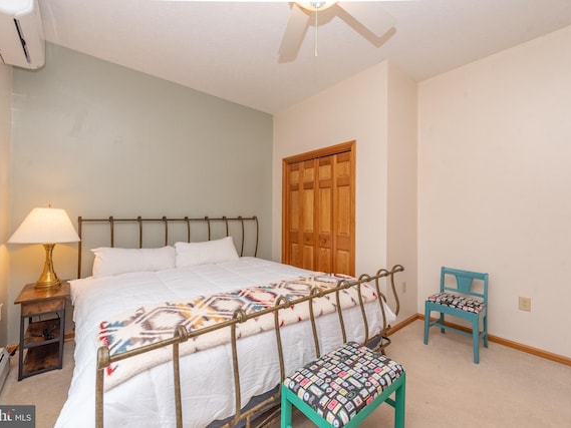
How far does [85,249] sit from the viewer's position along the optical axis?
268cm

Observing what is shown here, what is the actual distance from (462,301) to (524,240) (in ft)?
2.70

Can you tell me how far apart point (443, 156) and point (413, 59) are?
3.59 ft

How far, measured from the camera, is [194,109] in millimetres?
3368

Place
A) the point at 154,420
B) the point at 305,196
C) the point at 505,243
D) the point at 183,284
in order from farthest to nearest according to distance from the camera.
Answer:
the point at 305,196, the point at 505,243, the point at 183,284, the point at 154,420

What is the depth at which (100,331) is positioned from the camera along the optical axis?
1.25 m

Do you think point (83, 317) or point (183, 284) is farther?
point (183, 284)

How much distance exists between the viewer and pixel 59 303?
2096 millimetres

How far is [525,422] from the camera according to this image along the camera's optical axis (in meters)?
1.60

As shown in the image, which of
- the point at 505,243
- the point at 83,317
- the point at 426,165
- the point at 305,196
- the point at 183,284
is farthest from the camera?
the point at 305,196

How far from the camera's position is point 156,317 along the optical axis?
4.47 ft

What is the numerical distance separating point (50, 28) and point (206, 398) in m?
3.17

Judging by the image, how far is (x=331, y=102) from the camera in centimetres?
330

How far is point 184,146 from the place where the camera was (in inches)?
129

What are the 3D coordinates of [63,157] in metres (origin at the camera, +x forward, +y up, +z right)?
(2.56, 0.55, -2.15)

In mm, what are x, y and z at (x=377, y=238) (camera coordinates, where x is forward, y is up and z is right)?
(2801, -256, 990)

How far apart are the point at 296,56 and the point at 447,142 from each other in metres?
1.91

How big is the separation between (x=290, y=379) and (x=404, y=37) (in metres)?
2.84

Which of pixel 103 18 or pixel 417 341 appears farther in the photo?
pixel 417 341

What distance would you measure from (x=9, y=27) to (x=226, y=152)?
2.20 m

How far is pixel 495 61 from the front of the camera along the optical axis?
2611 millimetres

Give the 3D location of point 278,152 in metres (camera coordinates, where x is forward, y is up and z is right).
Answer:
(4.16, 0.97, -0.11)

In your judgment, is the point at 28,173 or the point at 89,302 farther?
the point at 28,173
